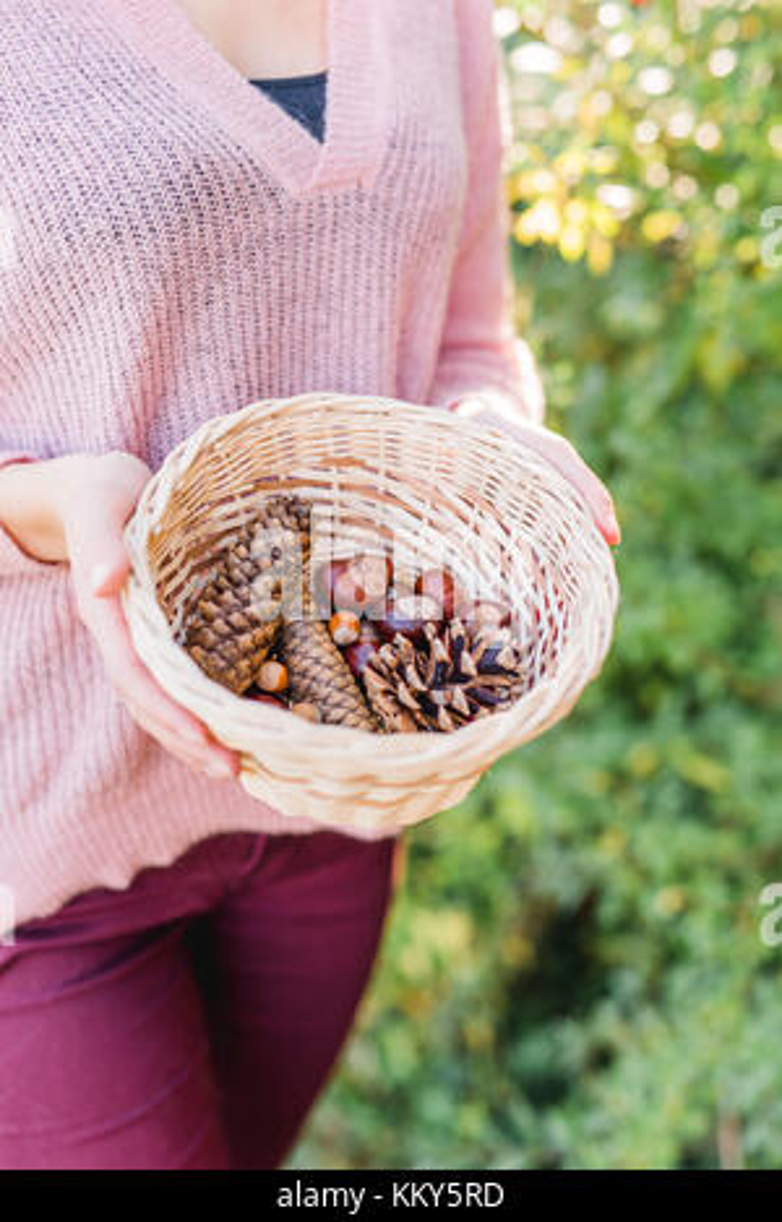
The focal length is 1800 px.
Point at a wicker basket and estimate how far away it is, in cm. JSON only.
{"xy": [368, 509], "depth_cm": 93.6}
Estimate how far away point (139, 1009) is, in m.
0.965
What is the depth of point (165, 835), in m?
0.944
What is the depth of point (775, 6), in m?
1.199
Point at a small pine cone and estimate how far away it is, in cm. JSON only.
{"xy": [248, 595], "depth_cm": 87.5}
